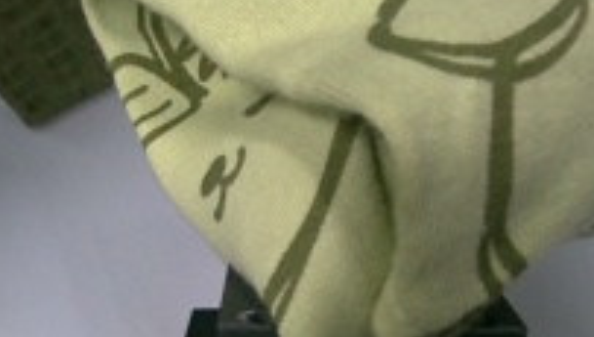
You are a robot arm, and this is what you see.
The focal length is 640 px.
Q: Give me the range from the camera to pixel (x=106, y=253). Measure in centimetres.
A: 30.0
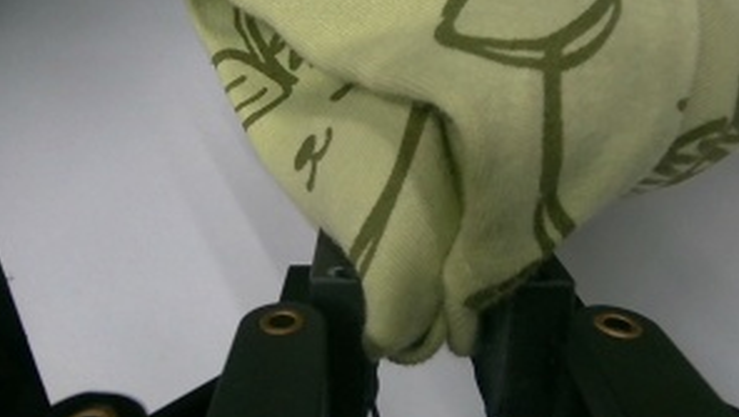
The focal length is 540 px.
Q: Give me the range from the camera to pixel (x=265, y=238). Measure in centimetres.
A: 18.9
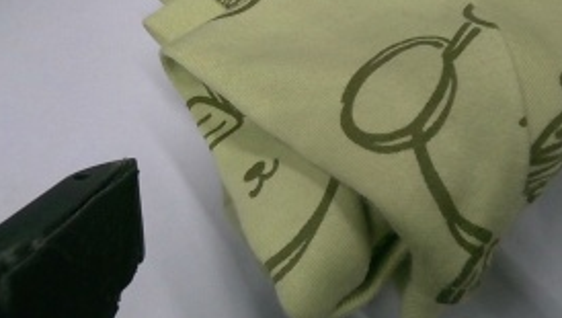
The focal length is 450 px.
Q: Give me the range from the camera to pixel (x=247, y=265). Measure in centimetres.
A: 12.8
